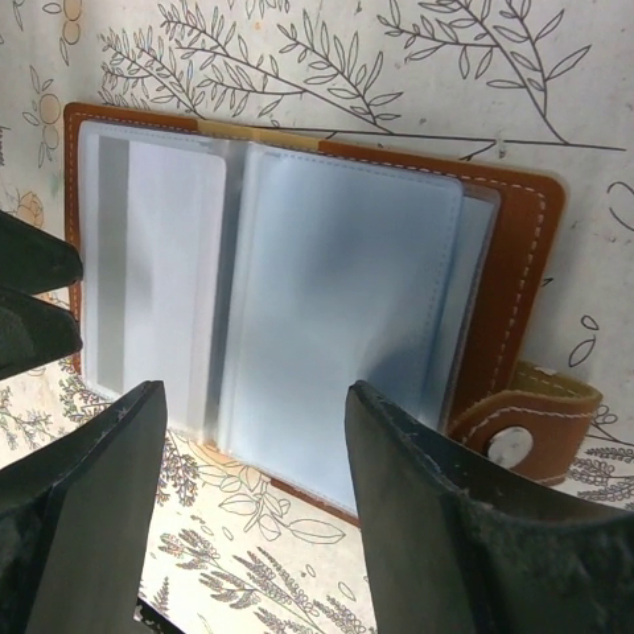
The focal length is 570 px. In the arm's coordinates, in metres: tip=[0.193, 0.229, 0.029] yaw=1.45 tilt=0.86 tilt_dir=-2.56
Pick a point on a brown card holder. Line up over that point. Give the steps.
Brown card holder: at (509, 395)
Where the gripper would land: (289, 375)
Offset right in the picture ≈ 0.059 m
Offset up in the picture ≈ 0.007 m (as if seen from straight overhead; perspective puts the point's pixel below the landing spot)
Picture right, in the arm's axes = (cos(yaw), sin(yaw)) = (cos(1.45), sin(1.45)) = (0.121, 0.993)
Picture up, in the arm's axes = (-sin(yaw), cos(yaw)) = (-0.993, 0.121)
Move = offset right × picture right + offset up × picture up = 0.059 × (0.121, 0.993) + 0.007 × (-0.993, 0.121) = (0.000, 0.059) m
Goal = tip + move = (0.193, 0.229) + (0.000, 0.059) = (0.193, 0.288) m
Distance to move = √(0.000² + 0.059²) = 0.059 m
Lined up to begin with (within 0.02 m)? 0.059 ≥ 0.02, so no
